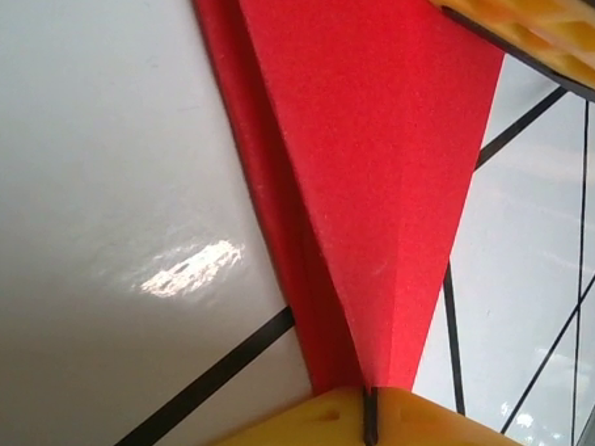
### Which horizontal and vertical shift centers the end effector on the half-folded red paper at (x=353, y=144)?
To face the half-folded red paper at (x=353, y=144) head-on, the hand should translate 0.3 centimetres left and 4.8 centimetres up.

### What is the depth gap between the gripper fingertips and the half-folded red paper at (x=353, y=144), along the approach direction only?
Ignoring sideways offset, the half-folded red paper at (x=353, y=144) is ahead of the fingertips along the approach axis by 1.0 centimetres.

